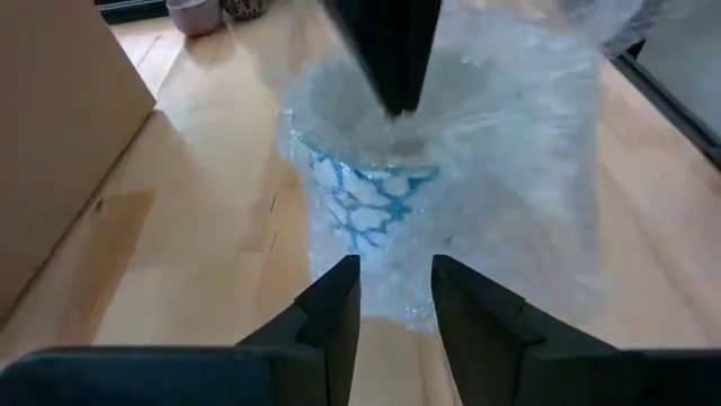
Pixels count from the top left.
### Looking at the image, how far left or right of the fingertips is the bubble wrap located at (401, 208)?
4 millimetres to the right.

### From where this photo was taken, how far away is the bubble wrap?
Roughly 135 millimetres.

